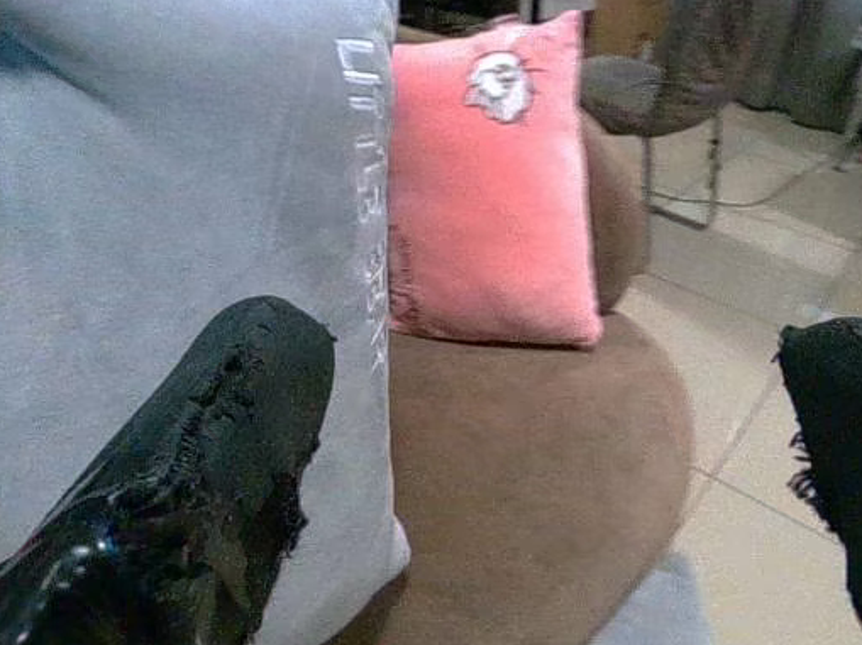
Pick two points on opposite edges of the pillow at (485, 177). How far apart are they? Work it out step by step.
Actual size ≈ 34.3 cm
Edges: (475, 36), (497, 340)
Apparent size = √((497 − 475)² + (340 − 36)²) = 305 px
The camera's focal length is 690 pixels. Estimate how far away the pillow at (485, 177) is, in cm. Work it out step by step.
Depth = focal length × actual size / apparent size = 690 × 34.3 / 305 = 77.6 cm
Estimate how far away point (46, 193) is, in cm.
25.3
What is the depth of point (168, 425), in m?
0.067
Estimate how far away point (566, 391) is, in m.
0.757
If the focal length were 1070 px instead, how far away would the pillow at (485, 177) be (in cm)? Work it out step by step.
Depth = focal length × actual size / apparent size = 1070 × 34.3 / 305 = 120.3 cm
